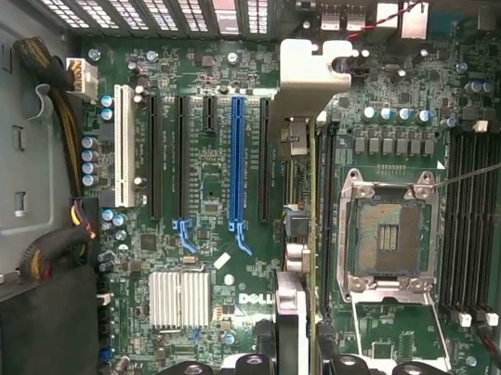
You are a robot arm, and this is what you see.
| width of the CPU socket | 7.7 cm |
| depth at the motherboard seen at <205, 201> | 27.5 cm |
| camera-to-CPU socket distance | 27.8 cm |
